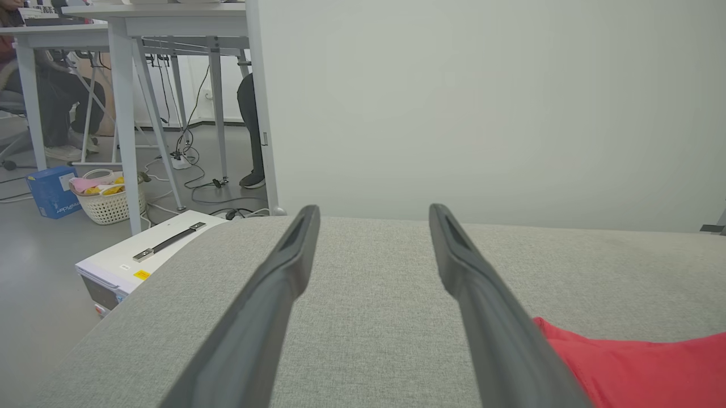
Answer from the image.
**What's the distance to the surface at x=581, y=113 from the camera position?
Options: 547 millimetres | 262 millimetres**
547 millimetres

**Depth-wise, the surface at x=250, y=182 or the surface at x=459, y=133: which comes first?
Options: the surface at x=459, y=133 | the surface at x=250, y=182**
the surface at x=459, y=133

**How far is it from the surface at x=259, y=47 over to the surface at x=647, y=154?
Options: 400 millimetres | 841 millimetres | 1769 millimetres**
841 millimetres

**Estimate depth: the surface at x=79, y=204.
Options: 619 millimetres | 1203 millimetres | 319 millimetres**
1203 millimetres

